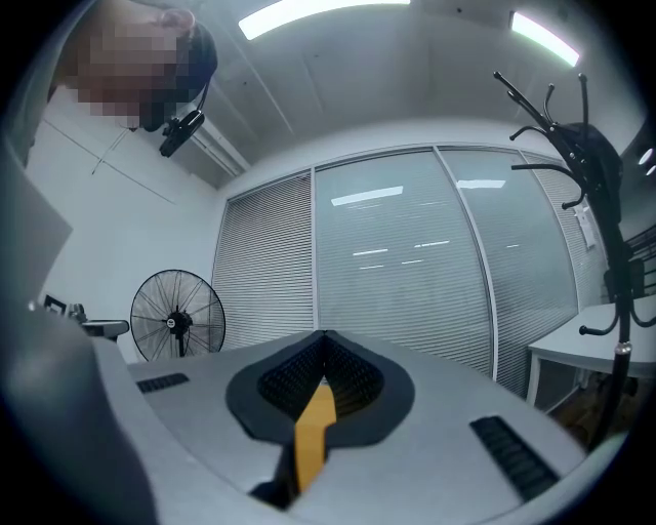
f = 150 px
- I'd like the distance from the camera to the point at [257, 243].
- 126.1cm
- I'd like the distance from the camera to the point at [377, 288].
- 90.4cm
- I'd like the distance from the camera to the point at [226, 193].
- 163.0cm
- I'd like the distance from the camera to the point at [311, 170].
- 131.1cm
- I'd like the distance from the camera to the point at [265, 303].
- 108.7cm
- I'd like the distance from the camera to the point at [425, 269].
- 84.9cm
